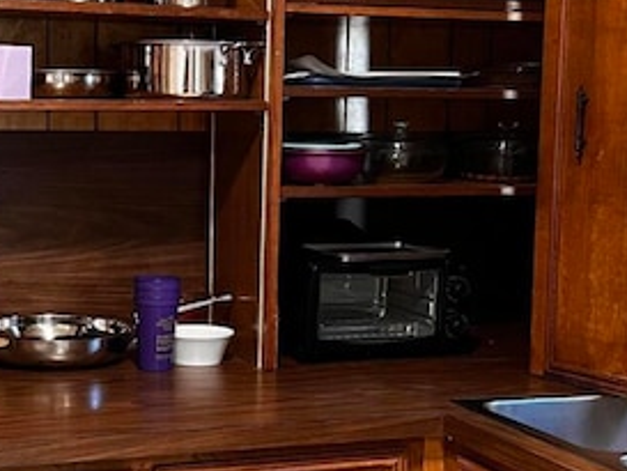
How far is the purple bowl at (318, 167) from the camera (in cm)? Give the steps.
Edge pixels: (282, 164), (364, 167)
True span ~ 15.5 cm
Span in the image = sqrt((364 - 282)**2 + (167 - 164)**2) = 82 px
Focal length ~ 1490 px
Distance = focal length * true span / span in the image = 1490 * 15.5 / 82 = 281.6 cm
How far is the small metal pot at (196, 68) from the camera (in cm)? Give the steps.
Edge pixels: (133, 68), (257, 68)
True span ~ 22.6 cm
Span in the image = 257 - 133 = 124 px
Distance = focal length * true span / span in the image = 1490 * 22.6 / 124 = 271.6 cm
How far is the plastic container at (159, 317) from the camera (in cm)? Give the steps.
Edge pixels: (157, 275), (157, 372)
True span ~ 17.9 cm
Span in the image = 372 - 275 = 97 px
Distance = focal length * true span / span in the image = 1490 * 17.9 / 97 = 275.0 cm
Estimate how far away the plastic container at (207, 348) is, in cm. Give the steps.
Edge pixels: (173, 338), (232, 337)
True span ~ 11.1 cm
Span in the image = sqrt((232 - 173)**2 + (338 - 337)**2) = 59 px
Distance = focal length * true span / span in the image = 1490 * 11.1 / 59 = 280.3 cm
